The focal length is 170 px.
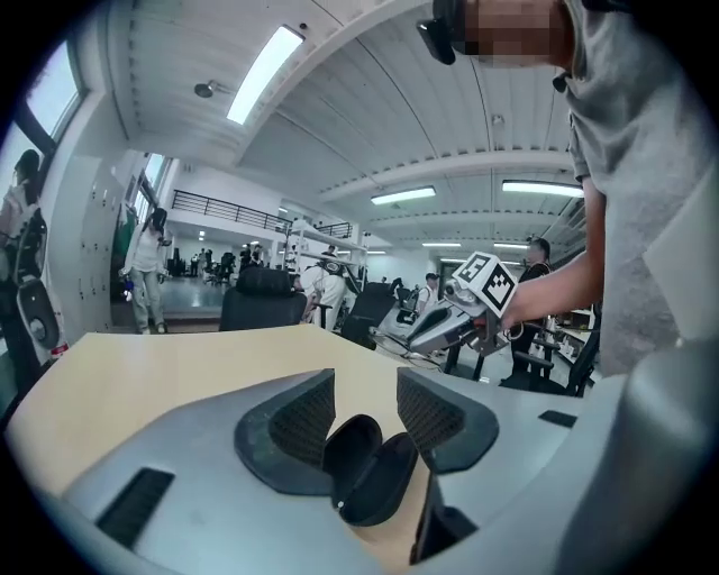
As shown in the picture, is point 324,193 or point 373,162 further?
point 324,193

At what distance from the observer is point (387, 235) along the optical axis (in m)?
4.67

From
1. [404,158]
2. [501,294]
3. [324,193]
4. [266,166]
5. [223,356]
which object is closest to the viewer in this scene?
[501,294]

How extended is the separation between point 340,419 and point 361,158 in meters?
2.98

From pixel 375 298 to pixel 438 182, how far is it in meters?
2.35

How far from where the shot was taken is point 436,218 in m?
3.78

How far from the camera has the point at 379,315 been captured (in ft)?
5.62

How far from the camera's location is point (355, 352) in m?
0.62

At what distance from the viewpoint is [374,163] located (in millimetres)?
2330

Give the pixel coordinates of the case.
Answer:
[371, 473]

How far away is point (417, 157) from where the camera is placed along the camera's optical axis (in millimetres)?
2055

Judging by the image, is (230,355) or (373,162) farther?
(373,162)

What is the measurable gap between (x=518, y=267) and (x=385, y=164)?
503.1cm

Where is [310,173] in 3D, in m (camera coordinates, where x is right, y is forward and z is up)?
(-0.993, 2.716, 2.081)

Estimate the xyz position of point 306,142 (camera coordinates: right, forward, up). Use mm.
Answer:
(-827, 1907, 2045)

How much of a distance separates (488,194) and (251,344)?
3829 mm

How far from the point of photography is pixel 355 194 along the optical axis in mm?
3286

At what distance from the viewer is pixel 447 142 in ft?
5.34
